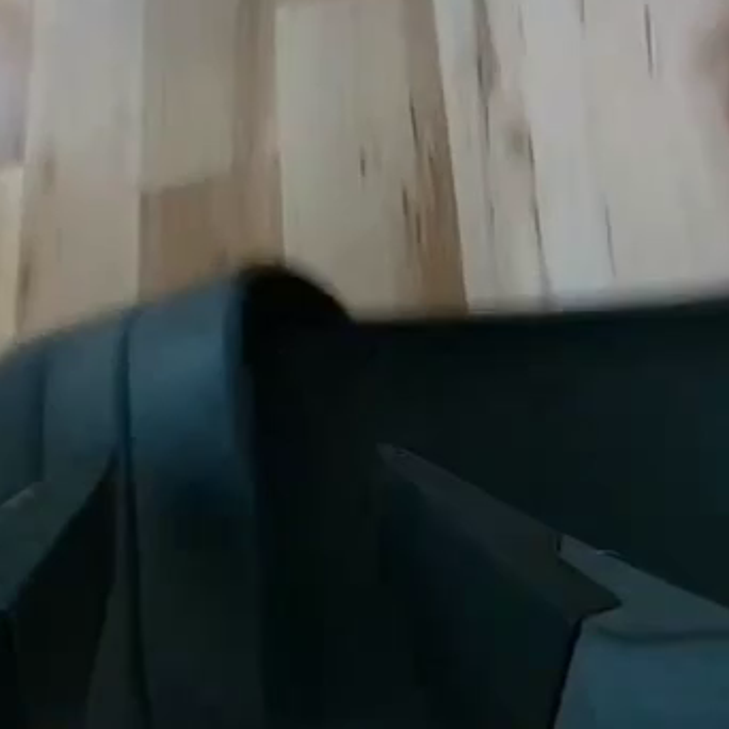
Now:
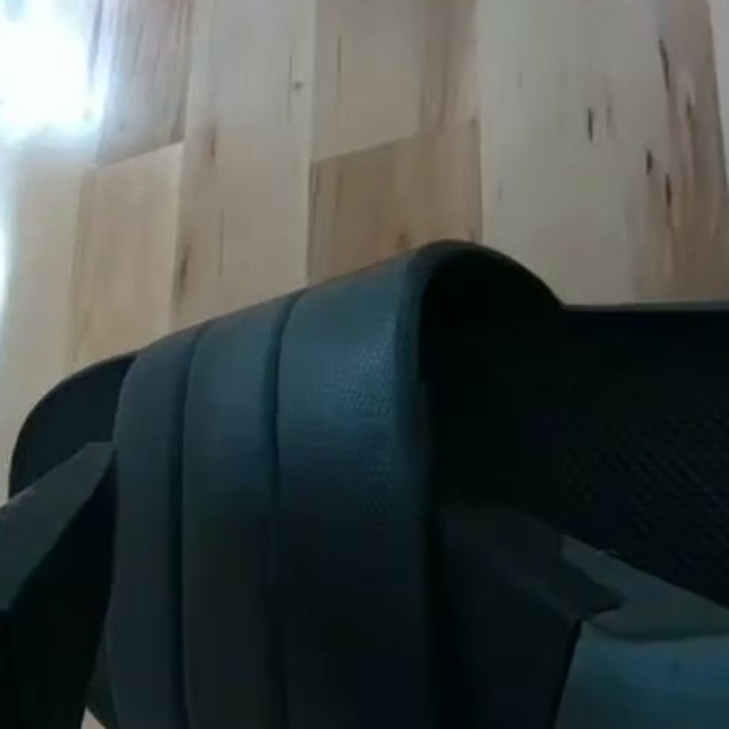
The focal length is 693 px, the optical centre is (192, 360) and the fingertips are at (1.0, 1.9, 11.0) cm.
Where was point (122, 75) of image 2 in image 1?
out of view
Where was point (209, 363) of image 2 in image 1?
[64, 373]
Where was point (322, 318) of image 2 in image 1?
[164, 332]
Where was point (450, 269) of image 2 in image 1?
[263, 289]
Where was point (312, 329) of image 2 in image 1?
[156, 342]
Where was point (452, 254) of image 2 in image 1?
[265, 276]
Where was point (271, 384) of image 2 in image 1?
[122, 392]
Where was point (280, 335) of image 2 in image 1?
[126, 347]
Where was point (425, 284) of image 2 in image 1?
[243, 302]
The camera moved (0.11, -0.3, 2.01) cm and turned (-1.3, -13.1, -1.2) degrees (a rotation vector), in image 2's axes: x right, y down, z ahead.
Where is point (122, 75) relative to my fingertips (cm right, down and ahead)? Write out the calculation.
In image 1: out of view, so can't triangulate
Estimated depth ≈ 24.5 cm
Right of the camera = (x - centre x) * depth / focal length = (122 - 192) * 24.5 / 693 = -2.5 cm
Down from the camera = (y - centre y) * depth / focal length = (75 - 360) * 24.5 / 693 = -10.1 cm
From the fingertips = (right, down, depth) - fingertips = (-2.5, -10.1, 24.5) - (1.0, 1.9, 11.0) = (-3.5, -12.0, 13.5) cm
Between the fingers? no
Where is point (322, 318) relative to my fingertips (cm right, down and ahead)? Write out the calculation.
In image 1: (164, 332)
Lens distortion: small
Without the rotation = (164, 332) rotated by (1.3, 13.1, 1.2) degrees = (325, 317)
Disparity in x = 325 - 322 = 3 px, too small to triangulate
Estimated depth ≈ 10.0 cm
Right of the camera = (x - centre x) * depth / focal length = (322 - 192) * 10.0 / 693 = 1.9 cm
Down from the camera = (y - centre y) * depth / focal length = (318 - 360) * 10.0 / 693 = -0.6 cm
From the fingertips = (right, down, depth) - fingertips = (1.9, -0.6, 10.0) - (1.0, 1.9, 11.0) = (0.9, -2.5, -1.0) cm
Between the fingers? no
